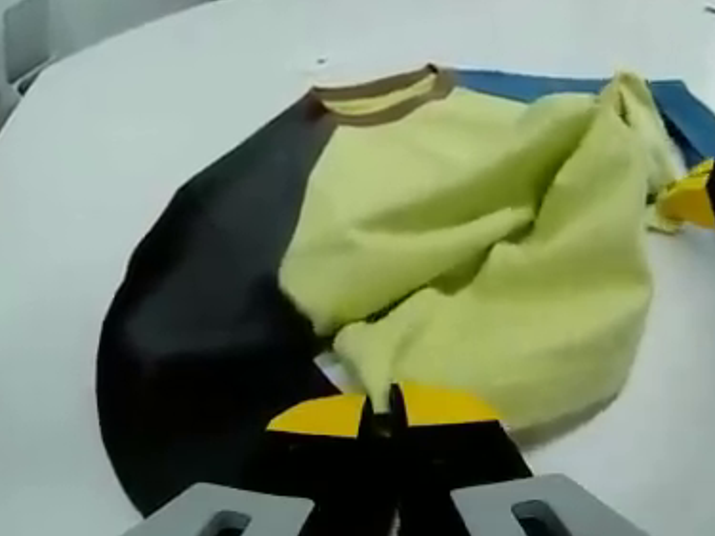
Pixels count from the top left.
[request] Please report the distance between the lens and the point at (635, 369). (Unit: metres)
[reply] 0.156 m from the camera.
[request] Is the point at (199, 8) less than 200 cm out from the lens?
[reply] yes
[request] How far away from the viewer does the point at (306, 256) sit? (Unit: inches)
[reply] Maybe 7.4 in.
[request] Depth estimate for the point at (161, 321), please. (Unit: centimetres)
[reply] The camera is 17.2 cm from the point at (161, 321).
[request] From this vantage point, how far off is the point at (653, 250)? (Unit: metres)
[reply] I'd say 0.195 m.
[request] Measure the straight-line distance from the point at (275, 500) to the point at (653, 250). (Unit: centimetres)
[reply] Around 23.5 cm.
